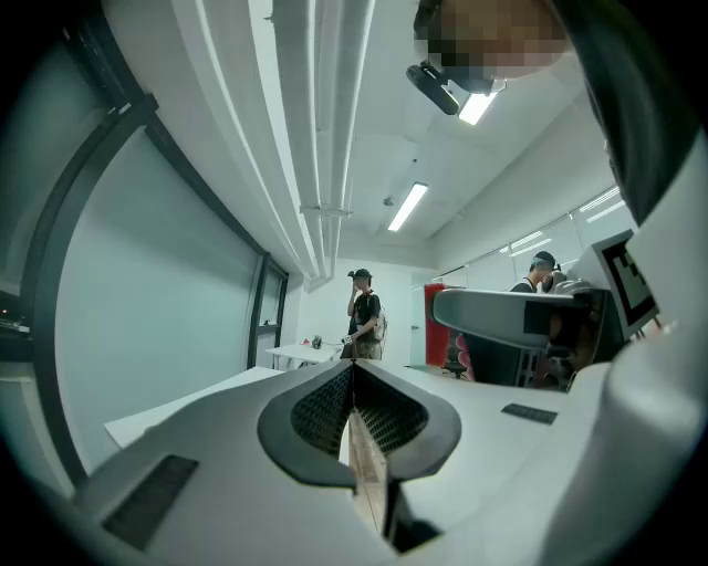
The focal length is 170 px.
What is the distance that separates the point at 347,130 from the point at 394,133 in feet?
5.15

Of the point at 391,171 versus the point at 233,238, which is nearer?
the point at 233,238

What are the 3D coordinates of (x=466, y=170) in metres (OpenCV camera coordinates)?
(1.758, -1.770, 2.082)

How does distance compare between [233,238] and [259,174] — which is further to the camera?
[233,238]

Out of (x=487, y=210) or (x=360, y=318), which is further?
(x=487, y=210)

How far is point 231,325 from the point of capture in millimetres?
1253

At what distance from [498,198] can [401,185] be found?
1.74 metres

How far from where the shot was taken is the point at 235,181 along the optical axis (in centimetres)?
69.9

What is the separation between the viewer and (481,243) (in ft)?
8.96

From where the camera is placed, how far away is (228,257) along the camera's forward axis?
1.12m

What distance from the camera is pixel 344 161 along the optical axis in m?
0.85

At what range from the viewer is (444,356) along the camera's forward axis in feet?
0.42

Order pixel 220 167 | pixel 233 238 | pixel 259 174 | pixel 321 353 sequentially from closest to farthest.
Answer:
pixel 220 167, pixel 259 174, pixel 233 238, pixel 321 353

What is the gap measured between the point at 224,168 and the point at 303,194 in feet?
1.87

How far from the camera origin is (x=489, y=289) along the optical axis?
8.589 ft

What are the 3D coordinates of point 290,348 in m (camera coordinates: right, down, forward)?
(-0.713, 0.735, 1.696)

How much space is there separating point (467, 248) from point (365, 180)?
248.8 centimetres

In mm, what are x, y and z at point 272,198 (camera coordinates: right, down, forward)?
(-631, -639, 1125)

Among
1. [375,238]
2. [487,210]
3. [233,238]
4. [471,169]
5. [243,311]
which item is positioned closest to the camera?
[233,238]

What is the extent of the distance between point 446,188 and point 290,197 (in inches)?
106.63

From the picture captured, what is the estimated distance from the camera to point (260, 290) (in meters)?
1.62

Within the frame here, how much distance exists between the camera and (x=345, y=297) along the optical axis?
377.4 cm

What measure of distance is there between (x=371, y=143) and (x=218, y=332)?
2664mm
